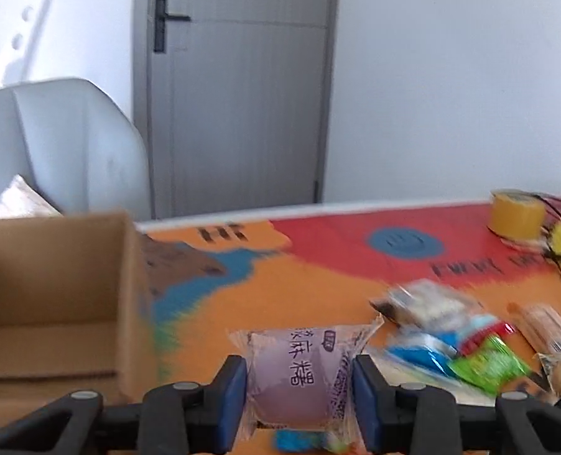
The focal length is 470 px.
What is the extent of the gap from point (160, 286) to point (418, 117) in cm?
120.6

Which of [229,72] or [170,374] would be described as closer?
[170,374]

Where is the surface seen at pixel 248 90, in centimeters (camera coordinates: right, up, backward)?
(-13.9, 58.6, -192.0)

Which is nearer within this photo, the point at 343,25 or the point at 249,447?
the point at 249,447

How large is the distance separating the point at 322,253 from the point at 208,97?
1525 mm

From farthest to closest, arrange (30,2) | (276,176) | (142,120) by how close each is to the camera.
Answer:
1. (276,176)
2. (142,120)
3. (30,2)

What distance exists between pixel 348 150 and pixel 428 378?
1.695m

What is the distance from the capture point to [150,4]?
1642mm

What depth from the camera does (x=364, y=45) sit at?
169.0cm

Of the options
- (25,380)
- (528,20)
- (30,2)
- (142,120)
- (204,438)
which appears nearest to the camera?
(204,438)

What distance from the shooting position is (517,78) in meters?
0.991

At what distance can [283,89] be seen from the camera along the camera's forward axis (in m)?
1.970

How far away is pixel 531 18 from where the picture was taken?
2.973ft

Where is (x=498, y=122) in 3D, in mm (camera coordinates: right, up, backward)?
(557, 277, -1080)

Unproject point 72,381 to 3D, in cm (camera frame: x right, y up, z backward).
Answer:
(-14.7, -10.5, -28.8)

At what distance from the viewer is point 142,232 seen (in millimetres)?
540

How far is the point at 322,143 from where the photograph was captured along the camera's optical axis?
2131 millimetres

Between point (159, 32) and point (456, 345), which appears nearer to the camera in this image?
point (456, 345)

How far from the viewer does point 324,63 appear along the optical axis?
6.480ft

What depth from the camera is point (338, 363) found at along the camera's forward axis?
14.0 centimetres

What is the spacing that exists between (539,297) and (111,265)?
42.0cm

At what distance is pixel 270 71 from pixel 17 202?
1.384 metres

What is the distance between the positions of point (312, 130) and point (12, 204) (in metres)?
1.531
